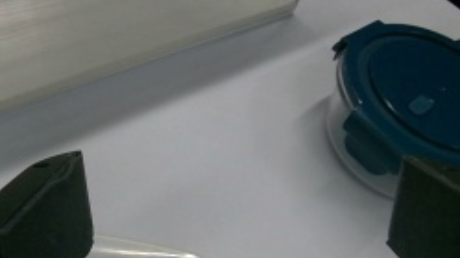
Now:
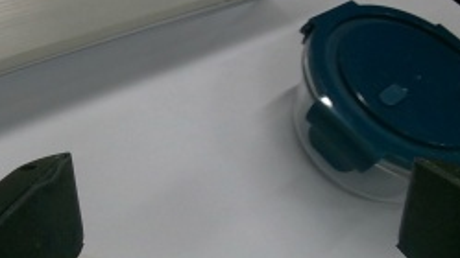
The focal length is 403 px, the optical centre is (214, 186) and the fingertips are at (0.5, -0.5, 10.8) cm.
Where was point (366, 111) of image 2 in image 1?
[397, 120]
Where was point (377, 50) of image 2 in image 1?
[405, 65]
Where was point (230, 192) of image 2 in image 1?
[273, 194]
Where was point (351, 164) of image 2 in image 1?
[385, 168]
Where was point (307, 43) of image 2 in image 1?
[340, 59]
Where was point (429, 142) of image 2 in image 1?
[455, 147]
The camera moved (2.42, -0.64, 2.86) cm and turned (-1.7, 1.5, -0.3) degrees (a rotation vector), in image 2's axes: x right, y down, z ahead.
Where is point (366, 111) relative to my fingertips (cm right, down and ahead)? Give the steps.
In image 1: (397, 120)
Lens distortion: small
With the camera's turn undone = (397, 120) rotated by (1.7, -1.5, 0.3) degrees = (386, 109)
Disparity in x = 386 - 366 = 20 px
Pixels from centre = 386 - 214 = 172 px
Depth = (focal length · move right - pixels from centre · move ahead) / disparity = (403 · 2.42 - 172 · 2.86) / 20 = (975.26 - 491.92) / 20 = 483.34 / 20 = 24.2 cm
Right of the camera = (x - centre x) · depth / focal length = (366 - 214) · 24.2 / 403 = 9.1 cm
Down from the camera = (y - centre y) · depth / focal length = (111 - 186) · 24.2 / 403 = -4.5 cm
Offset = (right, down, depth) - fingertips = (9.1, -4.5, 24.2) - (0.5, -0.5, 10.8) = (8.6, -4.0, 13.4) cm
Between the fingers? no
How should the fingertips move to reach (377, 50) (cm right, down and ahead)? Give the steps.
In image 1: (405, 65)
Lens distortion: small
With the camera's turn undone = (405, 65) rotated by (1.7, -1.5, 0.3) degrees = (395, 54)
Disparity in x = 395 - 377 = 18 px
Pixels from centre = 395 - 214 = 181 px
Depth = (focal length · move right - pixels from centre · move ahead) / disparity = (403 · 2.42 - 181 · 2.86) / 18 = (975.26 - 517.66) / 18 = 457.6 / 18 = 25.4 cm
Right of the camera ≈ 10.4 cm
Down from the camera ≈ -8.7 cm
Offset = (right, down, depth) - fingertips = (10.4, -8.7, 25.4) - (0.5, -0.5, 10.8) = (9.9, -8.2, 14.6) cm
Between the fingers? no
